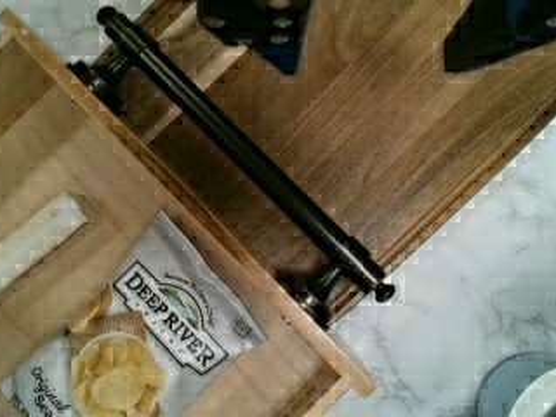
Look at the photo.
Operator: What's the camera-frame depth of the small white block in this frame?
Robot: 41.6 cm
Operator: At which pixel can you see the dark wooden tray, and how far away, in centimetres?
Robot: (412, 131), 45.4 cm
